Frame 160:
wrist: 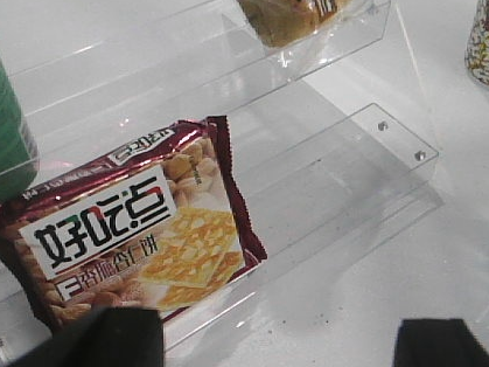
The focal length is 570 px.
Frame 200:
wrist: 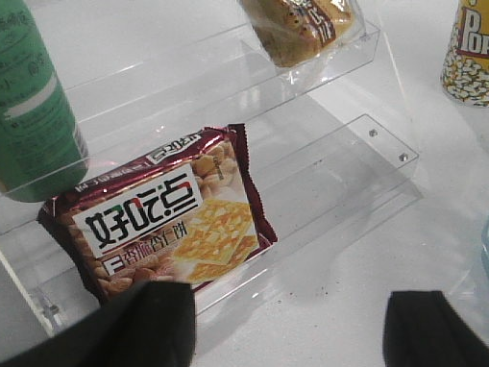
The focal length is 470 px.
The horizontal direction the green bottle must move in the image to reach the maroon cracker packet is right.
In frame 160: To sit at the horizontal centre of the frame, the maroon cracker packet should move right.
